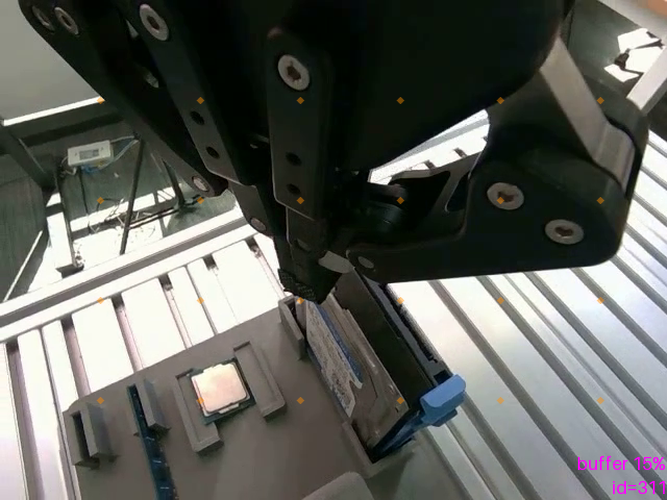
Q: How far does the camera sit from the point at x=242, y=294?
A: 345 millimeters
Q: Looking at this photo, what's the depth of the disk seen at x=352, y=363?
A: 192 millimeters
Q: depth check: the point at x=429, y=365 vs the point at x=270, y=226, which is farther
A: The point at x=429, y=365
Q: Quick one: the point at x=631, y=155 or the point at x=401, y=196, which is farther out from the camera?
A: The point at x=401, y=196
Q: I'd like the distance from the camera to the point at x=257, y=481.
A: 262 millimeters
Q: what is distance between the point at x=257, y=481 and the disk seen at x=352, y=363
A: 132 millimeters
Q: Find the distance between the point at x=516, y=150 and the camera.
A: 71 millimeters
